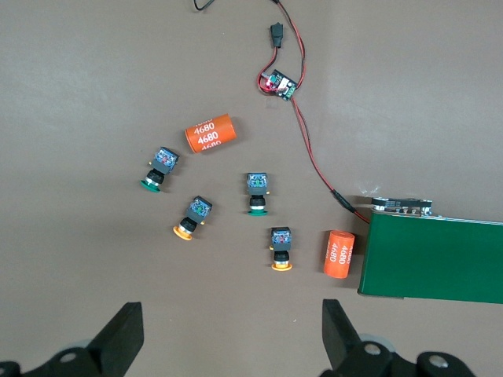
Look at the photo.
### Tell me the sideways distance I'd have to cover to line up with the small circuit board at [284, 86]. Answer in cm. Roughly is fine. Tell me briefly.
Estimate: 6 centimetres to the right.

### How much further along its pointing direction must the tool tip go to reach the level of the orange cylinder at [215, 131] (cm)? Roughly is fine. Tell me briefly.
Roughly 36 centimetres ahead of the tips.

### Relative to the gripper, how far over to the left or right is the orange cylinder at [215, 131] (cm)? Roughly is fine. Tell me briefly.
Approximately 5 centimetres to the left.

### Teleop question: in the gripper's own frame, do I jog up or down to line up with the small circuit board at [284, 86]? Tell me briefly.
Move the gripper up.

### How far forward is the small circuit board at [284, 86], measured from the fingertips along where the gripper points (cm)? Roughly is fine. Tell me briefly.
Around 39 centimetres forward.

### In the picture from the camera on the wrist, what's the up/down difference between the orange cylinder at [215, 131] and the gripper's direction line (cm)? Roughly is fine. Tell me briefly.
Around 13 centimetres up, I think.

